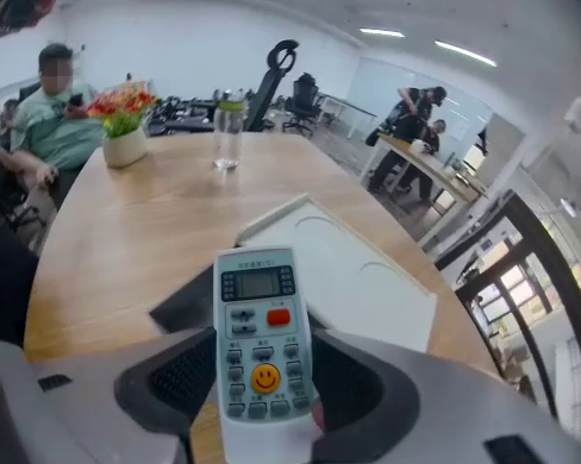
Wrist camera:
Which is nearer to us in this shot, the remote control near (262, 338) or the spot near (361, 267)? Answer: The remote control
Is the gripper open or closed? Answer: Partly closed, around the remote
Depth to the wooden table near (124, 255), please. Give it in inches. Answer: 8.0 inches
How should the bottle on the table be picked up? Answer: Gently around its body, kept upright
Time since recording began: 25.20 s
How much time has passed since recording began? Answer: 25.20 s have passed since recording began.
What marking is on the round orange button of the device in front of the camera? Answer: It has a smiley face on it.
